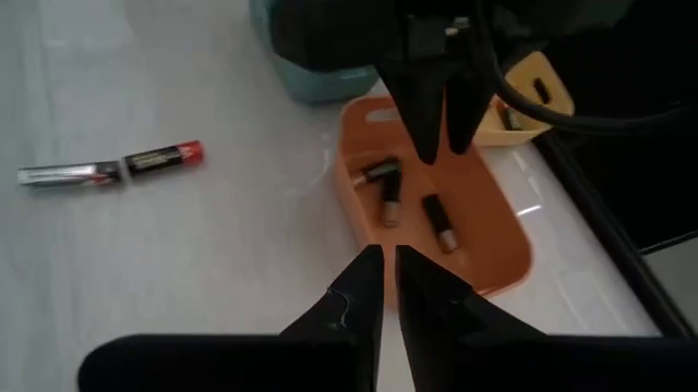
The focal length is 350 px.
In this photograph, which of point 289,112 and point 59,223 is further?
point 289,112

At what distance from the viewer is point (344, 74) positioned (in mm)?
286

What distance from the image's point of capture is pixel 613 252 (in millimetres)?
341

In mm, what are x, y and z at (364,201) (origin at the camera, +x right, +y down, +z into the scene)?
(10, 4, 278)

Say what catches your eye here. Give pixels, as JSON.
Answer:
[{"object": "yellow bin", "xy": [542, 99]}]

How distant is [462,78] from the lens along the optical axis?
8.23 inches

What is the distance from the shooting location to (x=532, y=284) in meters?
0.295

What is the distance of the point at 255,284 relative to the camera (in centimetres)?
22.6

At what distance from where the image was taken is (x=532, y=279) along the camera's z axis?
29.7 centimetres

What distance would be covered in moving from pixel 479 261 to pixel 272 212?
155 millimetres

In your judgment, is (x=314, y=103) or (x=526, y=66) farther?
(x=526, y=66)

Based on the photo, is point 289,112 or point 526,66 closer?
point 289,112

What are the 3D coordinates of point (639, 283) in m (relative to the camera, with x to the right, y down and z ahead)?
(0.268, 0.081, 0.328)

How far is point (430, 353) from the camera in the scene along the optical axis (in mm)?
68

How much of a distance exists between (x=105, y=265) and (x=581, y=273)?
0.370 metres

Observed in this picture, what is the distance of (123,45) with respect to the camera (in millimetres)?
281

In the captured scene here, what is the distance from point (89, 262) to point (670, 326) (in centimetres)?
45.5

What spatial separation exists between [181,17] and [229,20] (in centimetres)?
4.1
